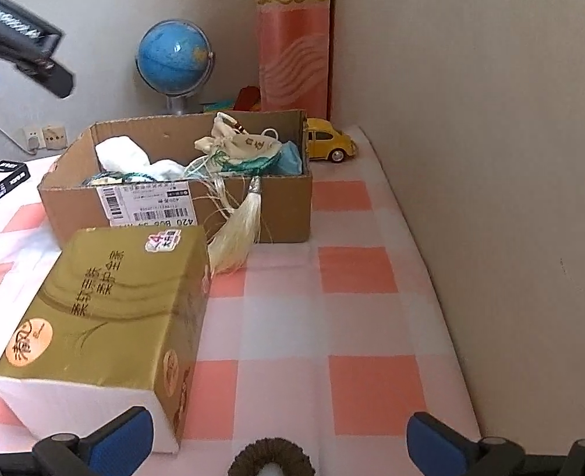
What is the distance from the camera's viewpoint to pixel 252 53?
1.224 m

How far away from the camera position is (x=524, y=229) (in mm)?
194

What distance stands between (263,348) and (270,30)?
736 millimetres

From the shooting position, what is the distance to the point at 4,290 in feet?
1.035

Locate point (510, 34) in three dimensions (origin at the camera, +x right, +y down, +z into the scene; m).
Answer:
(0.114, -0.114, 0.194)

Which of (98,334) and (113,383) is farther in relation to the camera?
(98,334)

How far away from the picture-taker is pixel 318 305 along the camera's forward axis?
0.296 m

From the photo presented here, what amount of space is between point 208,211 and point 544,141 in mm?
245

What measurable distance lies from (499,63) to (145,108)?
126.5 cm

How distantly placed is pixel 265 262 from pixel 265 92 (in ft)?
2.148

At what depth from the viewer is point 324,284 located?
1.032 ft

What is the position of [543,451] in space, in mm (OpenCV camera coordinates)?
(116, 91, 155)

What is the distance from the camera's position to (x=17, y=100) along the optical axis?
1.212 metres

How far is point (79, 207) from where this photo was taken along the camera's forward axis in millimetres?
328

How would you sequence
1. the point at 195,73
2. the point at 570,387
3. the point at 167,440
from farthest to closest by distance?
the point at 195,73 → the point at 167,440 → the point at 570,387

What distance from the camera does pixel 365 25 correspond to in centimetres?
54.9

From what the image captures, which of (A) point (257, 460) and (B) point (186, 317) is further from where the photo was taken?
(B) point (186, 317)

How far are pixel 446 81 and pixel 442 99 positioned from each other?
1.6 centimetres

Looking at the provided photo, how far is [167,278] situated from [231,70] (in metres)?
1.156

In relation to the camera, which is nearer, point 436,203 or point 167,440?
point 167,440

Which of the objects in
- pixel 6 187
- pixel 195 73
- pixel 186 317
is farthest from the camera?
pixel 195 73

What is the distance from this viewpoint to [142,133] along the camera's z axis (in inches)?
16.94

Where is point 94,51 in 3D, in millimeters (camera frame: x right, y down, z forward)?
(-599, -605, 1167)
